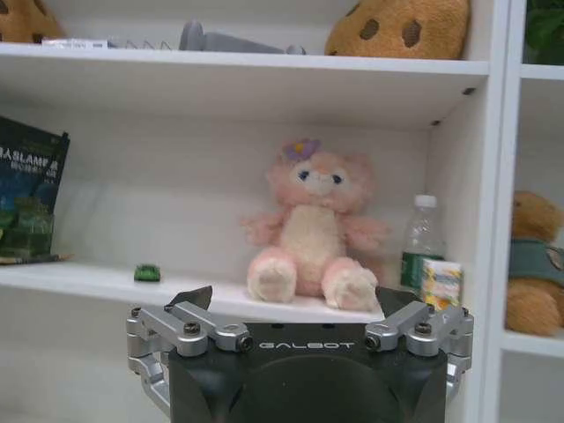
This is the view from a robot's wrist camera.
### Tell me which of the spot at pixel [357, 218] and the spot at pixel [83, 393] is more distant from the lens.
spot at pixel [83, 393]

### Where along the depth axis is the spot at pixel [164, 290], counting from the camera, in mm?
493

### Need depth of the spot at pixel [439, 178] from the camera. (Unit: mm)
594

